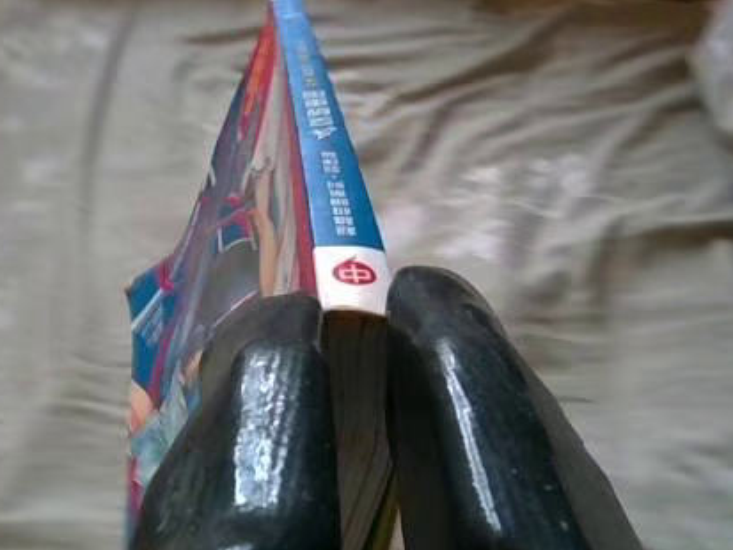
Q: How far off is point column 543, row 421 from whoever took this picture?
(1) 1.2 inches
(2) 2.6 inches
(3) 5.7 inches
(4) 0.6 inches
A: 2
Q: Which one is more in the foreground, the book at column 309, row 194 or point column 570, row 242?
(1) point column 570, row 242
(2) the book at column 309, row 194
A: 2
Q: Which is more close to camera, point column 11, row 48 or point column 542, row 15?
(1) point column 11, row 48
(2) point column 542, row 15
A: 2
Q: Which is nearer in depth, point column 135, row 125 or point column 393, row 373?
(1) point column 393, row 373
(2) point column 135, row 125
A: 1
Q: Depth estimate for point column 345, row 254, please.
(1) 2.8 inches
(2) 4.0 inches
A: 2
Q: Can you measure the book at column 309, row 194 to point column 543, row 421?
(1) 2.4 inches
(2) 3.8 inches
(3) 1.6 inches
A: 1
